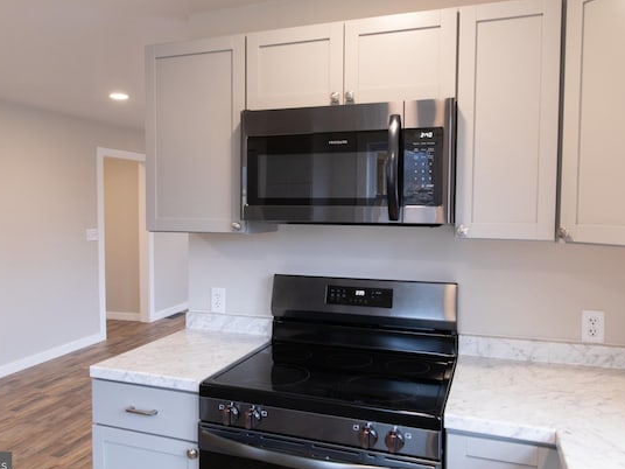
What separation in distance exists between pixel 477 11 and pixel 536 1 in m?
0.18

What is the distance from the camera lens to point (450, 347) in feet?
5.92

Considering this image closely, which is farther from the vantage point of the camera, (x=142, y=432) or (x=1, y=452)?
(x=1, y=452)

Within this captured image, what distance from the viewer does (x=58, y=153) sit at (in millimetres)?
4514

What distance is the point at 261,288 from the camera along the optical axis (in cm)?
217

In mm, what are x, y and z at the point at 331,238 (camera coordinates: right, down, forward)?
(81, 17, 2055)

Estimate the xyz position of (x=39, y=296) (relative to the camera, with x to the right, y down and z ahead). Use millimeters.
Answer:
(-2495, 569, 4375)

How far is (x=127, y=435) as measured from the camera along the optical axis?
1.64 meters

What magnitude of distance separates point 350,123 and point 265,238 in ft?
2.42

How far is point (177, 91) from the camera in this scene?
75.7 inches

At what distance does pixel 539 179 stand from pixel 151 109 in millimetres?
1485

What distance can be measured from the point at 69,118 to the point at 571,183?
4527mm

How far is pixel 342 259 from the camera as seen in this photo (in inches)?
80.3

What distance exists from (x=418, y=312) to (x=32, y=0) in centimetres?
209

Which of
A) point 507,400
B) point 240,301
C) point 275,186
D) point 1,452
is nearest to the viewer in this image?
point 507,400

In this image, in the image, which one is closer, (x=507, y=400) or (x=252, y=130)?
(x=507, y=400)

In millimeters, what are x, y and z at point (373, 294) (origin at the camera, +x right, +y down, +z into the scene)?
(240, 235, 1902)

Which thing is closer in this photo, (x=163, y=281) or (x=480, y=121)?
(x=480, y=121)

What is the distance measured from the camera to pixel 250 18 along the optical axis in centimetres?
213

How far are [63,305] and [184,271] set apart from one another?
2.10 m

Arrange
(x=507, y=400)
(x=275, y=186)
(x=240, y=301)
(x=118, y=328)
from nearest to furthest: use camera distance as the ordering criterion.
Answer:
(x=507, y=400)
(x=275, y=186)
(x=240, y=301)
(x=118, y=328)

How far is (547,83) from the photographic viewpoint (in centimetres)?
151

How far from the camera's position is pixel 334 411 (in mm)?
1380
